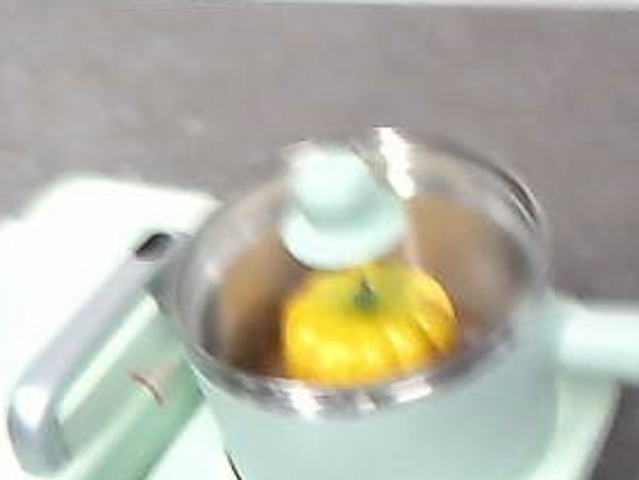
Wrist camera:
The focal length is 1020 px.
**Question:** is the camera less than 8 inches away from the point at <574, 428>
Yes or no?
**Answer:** No.

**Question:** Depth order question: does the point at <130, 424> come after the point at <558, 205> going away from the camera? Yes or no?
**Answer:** No.

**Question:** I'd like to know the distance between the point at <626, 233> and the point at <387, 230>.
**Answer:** 10.8 inches.

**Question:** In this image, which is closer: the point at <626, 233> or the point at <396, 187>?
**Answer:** The point at <396, 187>.

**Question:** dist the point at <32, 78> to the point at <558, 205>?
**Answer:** 20.7 inches.

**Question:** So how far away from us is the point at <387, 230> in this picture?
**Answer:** 16.1 inches.

